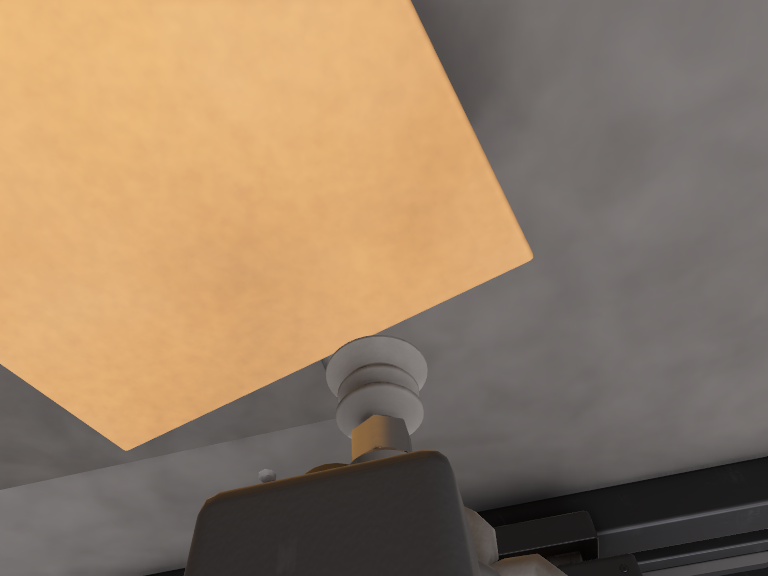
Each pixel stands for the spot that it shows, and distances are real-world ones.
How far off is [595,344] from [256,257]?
0.27m

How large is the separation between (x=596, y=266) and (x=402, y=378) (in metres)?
0.24

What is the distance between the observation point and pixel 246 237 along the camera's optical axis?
167mm

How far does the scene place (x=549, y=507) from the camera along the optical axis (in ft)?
1.53

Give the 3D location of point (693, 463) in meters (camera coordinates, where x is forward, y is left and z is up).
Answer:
(0.457, -0.259, -0.147)

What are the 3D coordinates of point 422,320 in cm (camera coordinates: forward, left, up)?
(34.7, -2.5, -2.1)

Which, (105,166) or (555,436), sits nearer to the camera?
(105,166)

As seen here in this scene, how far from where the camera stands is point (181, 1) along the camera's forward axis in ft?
0.42

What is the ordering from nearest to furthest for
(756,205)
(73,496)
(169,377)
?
(169,377) < (756,205) < (73,496)

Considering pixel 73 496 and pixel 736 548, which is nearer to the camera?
pixel 73 496

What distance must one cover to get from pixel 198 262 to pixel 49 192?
1.75 inches

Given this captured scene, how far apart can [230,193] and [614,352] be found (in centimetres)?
30.5

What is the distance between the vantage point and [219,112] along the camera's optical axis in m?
0.14

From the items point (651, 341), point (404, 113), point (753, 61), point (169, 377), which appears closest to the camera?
point (404, 113)

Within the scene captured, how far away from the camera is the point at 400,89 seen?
14.4 centimetres

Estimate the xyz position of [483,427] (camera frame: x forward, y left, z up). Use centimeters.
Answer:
(41.4, -7.5, -10.6)

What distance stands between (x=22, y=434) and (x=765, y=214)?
49.9 centimetres

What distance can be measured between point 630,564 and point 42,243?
15.94 inches

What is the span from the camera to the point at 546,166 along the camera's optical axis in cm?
28.9

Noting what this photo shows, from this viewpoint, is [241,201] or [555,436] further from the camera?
[555,436]

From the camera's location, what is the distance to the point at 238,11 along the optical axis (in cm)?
13.1

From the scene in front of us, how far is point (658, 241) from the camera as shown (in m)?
0.32

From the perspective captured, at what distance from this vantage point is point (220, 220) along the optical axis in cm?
16.3
